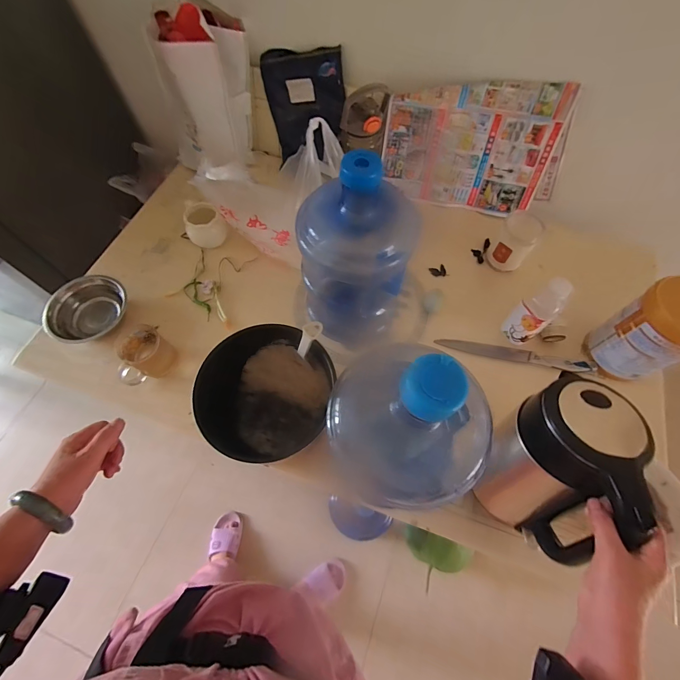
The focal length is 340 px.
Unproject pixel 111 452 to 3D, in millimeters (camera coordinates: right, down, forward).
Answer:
(-295, 145, 437)

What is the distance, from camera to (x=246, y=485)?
1.36 m

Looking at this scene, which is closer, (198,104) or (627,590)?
(627,590)

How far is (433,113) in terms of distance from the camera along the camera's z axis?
798mm

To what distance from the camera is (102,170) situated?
137.2 centimetres

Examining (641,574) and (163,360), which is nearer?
(641,574)

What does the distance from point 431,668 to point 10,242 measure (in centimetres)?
183.4

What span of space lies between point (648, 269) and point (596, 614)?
2.794 ft

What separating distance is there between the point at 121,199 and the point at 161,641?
5.452 ft

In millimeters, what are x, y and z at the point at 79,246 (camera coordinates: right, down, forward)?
(-1040, -372, 1354)

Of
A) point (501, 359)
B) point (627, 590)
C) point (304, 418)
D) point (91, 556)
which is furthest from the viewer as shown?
point (91, 556)

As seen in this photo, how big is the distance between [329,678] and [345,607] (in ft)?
3.28

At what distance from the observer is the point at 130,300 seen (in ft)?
2.51

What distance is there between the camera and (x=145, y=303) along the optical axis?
78.0cm

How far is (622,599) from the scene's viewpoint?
1.079ft

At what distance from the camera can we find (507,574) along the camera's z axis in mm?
1058

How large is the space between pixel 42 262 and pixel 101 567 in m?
1.08

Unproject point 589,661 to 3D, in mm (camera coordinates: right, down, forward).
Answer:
(238, 306, 324)

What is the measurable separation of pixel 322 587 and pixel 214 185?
1237mm

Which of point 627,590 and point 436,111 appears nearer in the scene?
point 627,590

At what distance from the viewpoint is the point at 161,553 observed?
1.25 meters

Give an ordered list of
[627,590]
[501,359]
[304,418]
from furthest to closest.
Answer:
[501,359], [304,418], [627,590]

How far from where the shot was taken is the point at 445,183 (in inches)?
35.20
